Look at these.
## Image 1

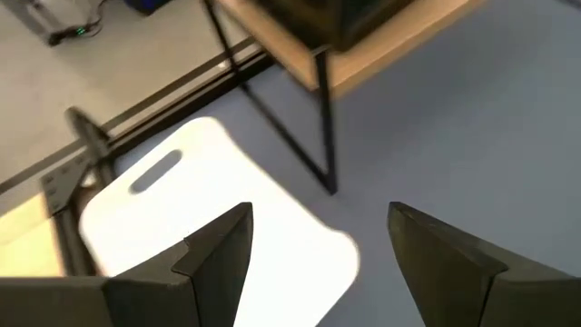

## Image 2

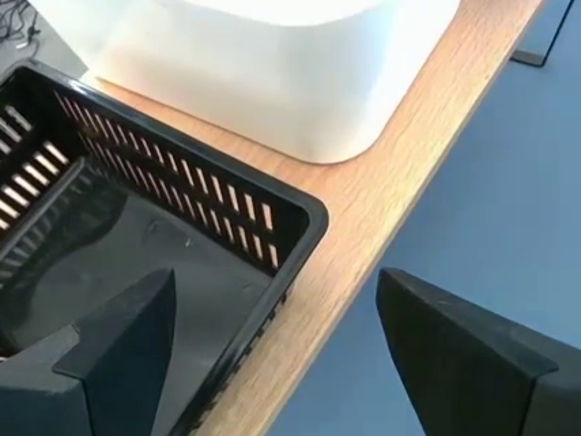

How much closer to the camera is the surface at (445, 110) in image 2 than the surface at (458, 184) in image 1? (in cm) 8.9 cm
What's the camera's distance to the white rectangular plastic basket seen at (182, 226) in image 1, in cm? 24.2 cm
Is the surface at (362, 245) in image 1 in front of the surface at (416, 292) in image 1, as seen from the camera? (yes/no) no
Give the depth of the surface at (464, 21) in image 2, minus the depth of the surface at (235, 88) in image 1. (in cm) -17.7 cm
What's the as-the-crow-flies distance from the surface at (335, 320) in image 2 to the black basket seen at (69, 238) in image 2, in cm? 12.3 cm
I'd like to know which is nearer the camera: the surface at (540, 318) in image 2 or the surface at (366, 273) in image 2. the surface at (366, 273) in image 2
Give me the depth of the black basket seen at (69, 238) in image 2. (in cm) 19.1 cm
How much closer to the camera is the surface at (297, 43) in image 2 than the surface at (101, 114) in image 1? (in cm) 155.3 cm
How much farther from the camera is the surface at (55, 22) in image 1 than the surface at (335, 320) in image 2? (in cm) 202.6 cm
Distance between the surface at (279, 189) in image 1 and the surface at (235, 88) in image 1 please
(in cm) 20.8 cm
